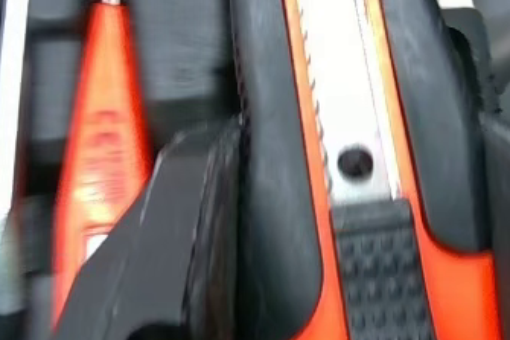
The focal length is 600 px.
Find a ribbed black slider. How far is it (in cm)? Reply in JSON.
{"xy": [378, 310], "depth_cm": 8.2}
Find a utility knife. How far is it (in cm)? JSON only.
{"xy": [340, 95], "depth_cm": 9.8}
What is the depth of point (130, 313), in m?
0.058
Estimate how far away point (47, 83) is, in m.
0.111
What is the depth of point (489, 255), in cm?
8.7
